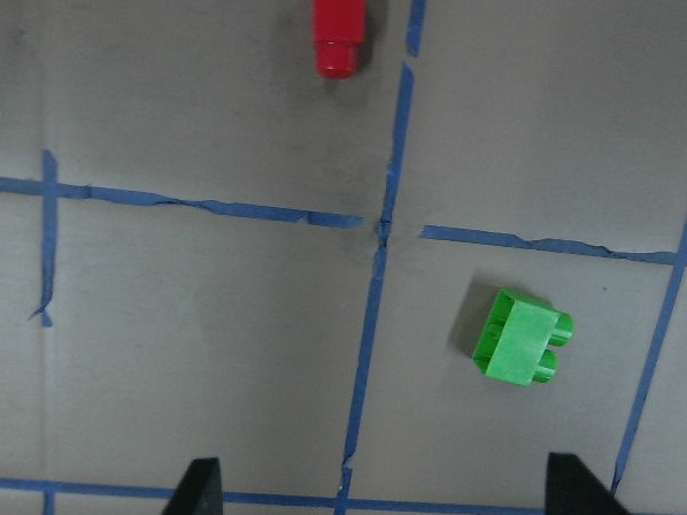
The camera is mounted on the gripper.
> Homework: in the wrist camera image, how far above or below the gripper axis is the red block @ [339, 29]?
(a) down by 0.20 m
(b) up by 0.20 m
b
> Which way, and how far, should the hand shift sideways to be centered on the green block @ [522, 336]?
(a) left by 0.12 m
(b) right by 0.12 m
b
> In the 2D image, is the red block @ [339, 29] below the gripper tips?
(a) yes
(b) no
b
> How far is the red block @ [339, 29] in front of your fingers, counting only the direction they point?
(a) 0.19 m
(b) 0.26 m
a
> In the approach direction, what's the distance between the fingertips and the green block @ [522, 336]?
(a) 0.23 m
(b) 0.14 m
a
